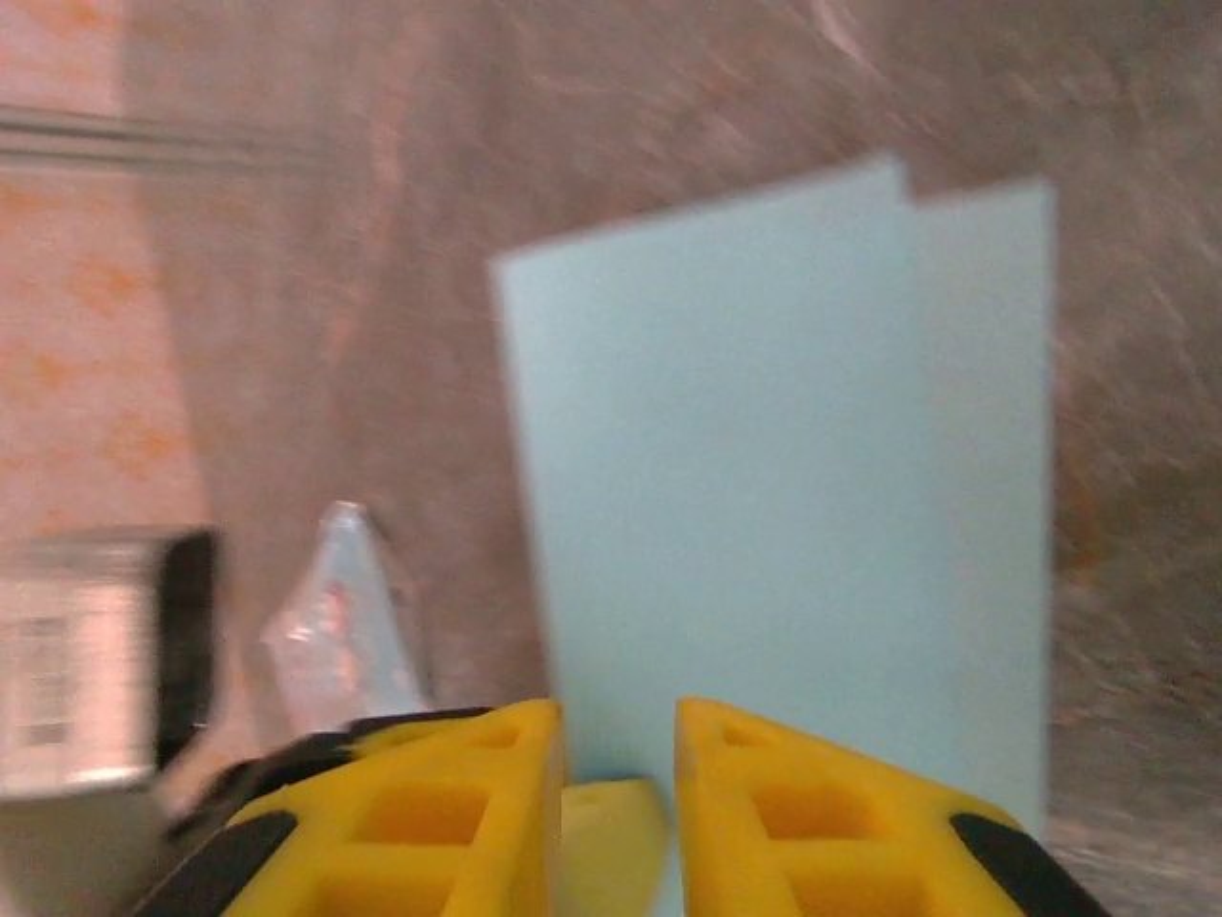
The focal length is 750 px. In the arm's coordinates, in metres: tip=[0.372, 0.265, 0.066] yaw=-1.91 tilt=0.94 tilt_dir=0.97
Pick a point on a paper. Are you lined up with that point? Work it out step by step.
Paper: pixel (764, 478)
Where the gripper would land if it went straight down: (854, 624)
Error right in the picture: about -0.020 m
Error up in the picture: about 0.021 m
Picture right, in the arm's axes = (cos(yaw), sin(yaw)) = (cos(-1.91), sin(-1.91)) = (-0.333, -0.943)
Picture up, in the arm's axes = (-sin(yaw), cos(yaw)) = (0.943, -0.333)
Move = error right * picture right + error up * picture up = -0.020 * (-0.333, -0.943) + 0.021 * (0.943, -0.333) = (0.026, 0.012) m
New position = tip + move = (0.372, 0.265) + (0.026, 0.012) = (0.398, 0.277) m
Distance to move = sqrt(0.026^2 + 0.012^2) = 0.029 m
Lined up (within 0.02 m)? 0.029 >= 0.02, so no
